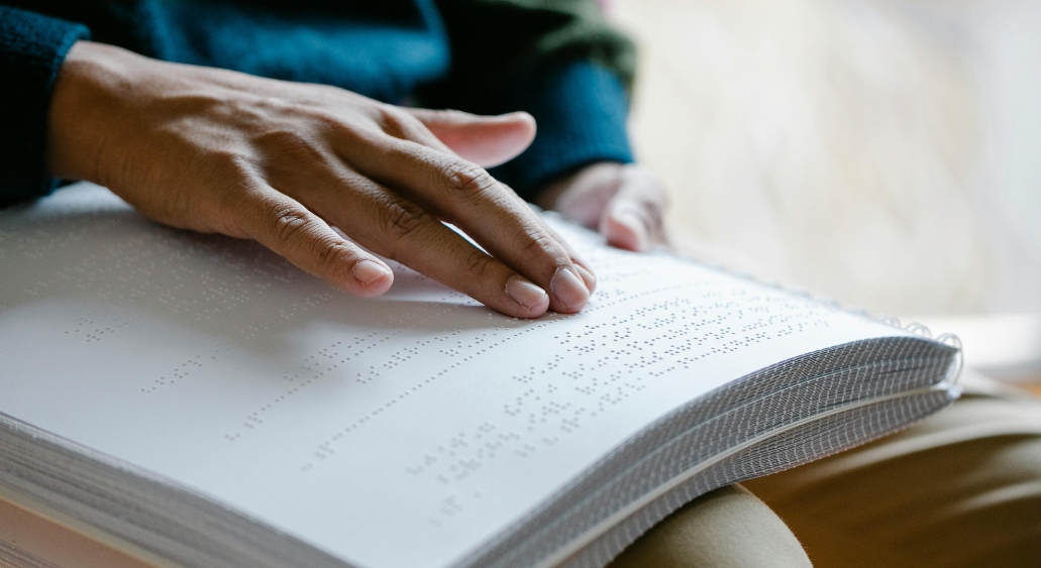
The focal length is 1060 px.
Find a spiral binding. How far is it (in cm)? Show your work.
Location: (857, 312)
Endpoints: (663, 247), (963, 360)
Size in the image = √((963 - 663)² + (360 - 247)²) = 321 px
True size ≈ 11.5 cm
Depth = focal length × true size / size in the image = 1060 × 11.5 / 321 = 38.0 cm
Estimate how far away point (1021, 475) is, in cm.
38.6
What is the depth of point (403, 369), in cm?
30.7
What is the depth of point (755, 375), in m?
0.31
